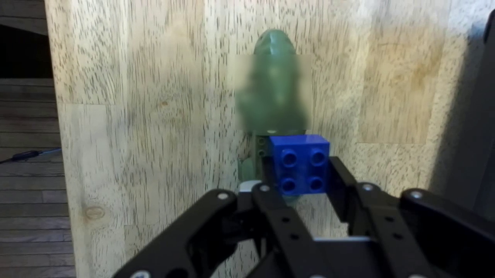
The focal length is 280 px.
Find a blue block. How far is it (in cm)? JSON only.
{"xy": [301, 165], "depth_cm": 15.9}
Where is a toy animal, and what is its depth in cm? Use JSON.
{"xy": [275, 93], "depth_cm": 16.9}
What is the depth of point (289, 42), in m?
0.180
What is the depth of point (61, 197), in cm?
113.3
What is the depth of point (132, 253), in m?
0.241
